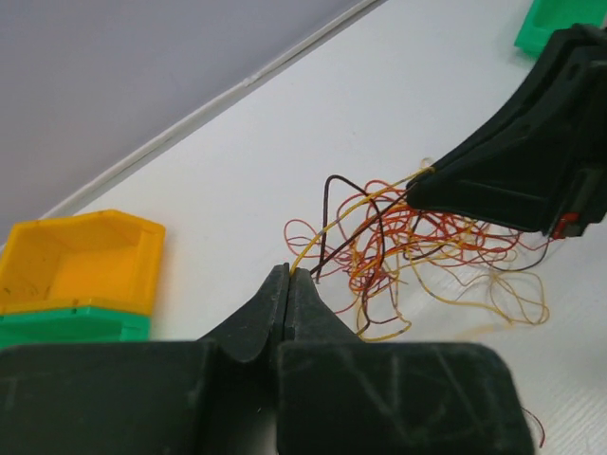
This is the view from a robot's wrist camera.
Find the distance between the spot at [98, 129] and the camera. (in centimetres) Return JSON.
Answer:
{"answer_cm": 54.8}
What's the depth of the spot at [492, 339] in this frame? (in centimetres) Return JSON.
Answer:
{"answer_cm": 37.2}
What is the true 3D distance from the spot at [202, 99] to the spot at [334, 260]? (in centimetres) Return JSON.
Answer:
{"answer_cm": 37.7}
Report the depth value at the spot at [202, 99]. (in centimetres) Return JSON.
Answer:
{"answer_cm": 62.3}
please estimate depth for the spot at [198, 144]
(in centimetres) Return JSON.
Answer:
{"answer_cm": 58.1}
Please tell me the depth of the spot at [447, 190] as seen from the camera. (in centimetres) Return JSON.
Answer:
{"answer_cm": 23.2}
